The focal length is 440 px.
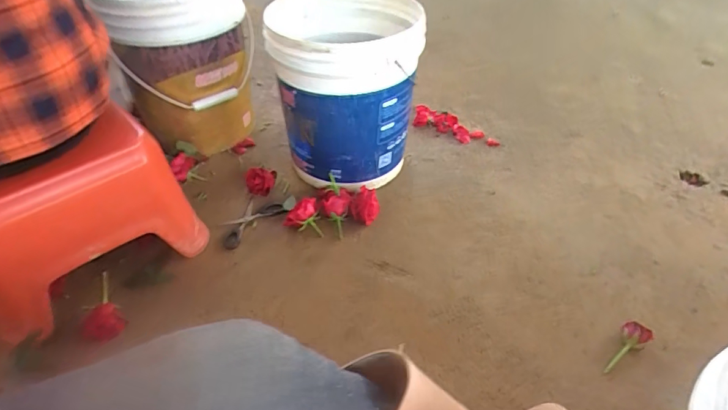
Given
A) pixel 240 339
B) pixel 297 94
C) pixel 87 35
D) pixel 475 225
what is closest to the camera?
pixel 240 339

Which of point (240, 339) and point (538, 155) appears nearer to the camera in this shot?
point (240, 339)

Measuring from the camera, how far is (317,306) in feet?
2.58

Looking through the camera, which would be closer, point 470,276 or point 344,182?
point 470,276

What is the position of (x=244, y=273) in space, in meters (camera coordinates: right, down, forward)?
(-0.229, 0.132, 0.842)

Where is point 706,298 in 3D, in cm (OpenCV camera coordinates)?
(64.6, 17.6, 82.9)

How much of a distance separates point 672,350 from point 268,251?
724 millimetres

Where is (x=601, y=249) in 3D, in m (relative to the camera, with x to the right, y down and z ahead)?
(0.479, 0.090, 0.889)

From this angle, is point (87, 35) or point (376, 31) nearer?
point (87, 35)

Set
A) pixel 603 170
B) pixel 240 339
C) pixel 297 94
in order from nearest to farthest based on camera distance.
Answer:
pixel 240 339
pixel 297 94
pixel 603 170

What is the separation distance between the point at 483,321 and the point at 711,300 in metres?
0.45

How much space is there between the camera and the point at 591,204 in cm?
98.3

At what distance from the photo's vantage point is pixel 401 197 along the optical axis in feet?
3.23

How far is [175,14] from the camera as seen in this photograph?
768mm

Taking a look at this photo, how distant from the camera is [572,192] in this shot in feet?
3.32

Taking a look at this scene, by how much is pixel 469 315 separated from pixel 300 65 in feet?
1.71

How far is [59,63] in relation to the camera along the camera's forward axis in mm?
577

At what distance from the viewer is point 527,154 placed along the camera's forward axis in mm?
1134

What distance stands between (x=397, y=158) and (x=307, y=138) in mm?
220

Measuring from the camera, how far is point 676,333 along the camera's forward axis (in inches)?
29.91

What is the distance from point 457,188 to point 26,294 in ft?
2.70

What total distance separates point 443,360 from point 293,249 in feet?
1.14

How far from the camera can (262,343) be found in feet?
0.99
